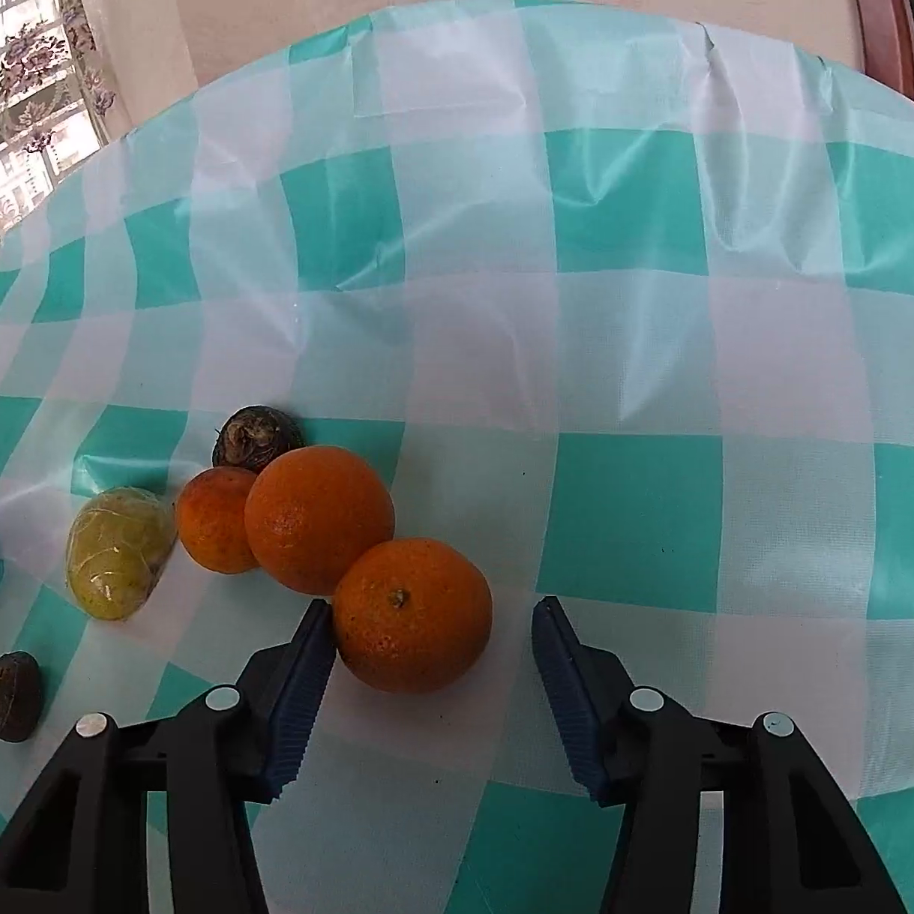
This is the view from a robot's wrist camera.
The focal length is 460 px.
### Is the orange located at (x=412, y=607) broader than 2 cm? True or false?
true

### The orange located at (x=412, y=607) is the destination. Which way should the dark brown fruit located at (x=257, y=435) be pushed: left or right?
right

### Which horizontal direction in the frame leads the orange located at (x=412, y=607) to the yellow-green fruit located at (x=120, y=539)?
left

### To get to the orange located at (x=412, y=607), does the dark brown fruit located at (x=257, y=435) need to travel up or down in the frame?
down

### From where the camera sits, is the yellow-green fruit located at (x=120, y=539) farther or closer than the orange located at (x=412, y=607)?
farther

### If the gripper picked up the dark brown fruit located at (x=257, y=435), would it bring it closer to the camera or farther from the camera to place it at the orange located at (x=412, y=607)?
closer

